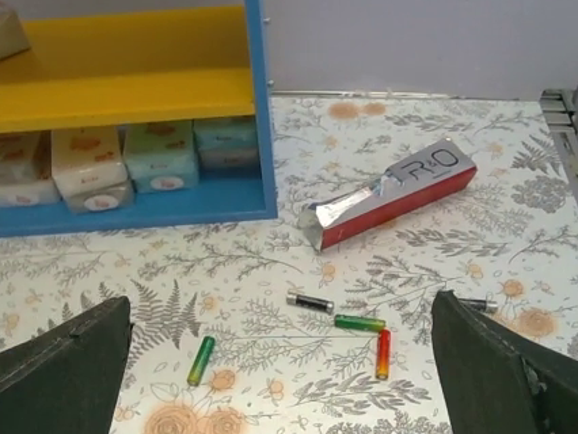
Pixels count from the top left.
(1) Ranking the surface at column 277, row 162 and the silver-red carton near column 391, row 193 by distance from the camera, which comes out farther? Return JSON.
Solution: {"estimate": "surface at column 277, row 162"}
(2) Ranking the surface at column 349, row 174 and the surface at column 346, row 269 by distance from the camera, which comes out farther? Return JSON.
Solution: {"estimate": "surface at column 349, row 174"}
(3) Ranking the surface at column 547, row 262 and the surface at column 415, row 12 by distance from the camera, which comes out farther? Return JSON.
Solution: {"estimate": "surface at column 415, row 12"}
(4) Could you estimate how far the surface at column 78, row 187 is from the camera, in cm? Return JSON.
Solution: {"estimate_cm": 53.7}
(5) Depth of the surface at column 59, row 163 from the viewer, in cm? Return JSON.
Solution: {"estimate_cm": 53.8}
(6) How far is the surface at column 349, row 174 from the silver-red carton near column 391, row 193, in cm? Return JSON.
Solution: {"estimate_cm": 10.0}
